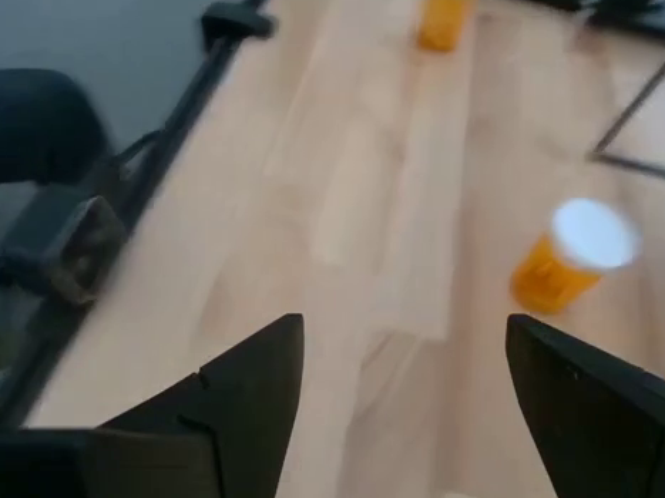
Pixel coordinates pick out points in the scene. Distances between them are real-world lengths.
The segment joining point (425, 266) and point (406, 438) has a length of 4.1 inches.
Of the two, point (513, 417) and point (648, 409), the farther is point (513, 417).
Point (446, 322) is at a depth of 10.6 inches.
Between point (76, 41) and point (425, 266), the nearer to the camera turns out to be point (425, 266).
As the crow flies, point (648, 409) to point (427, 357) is 7.9 inches.
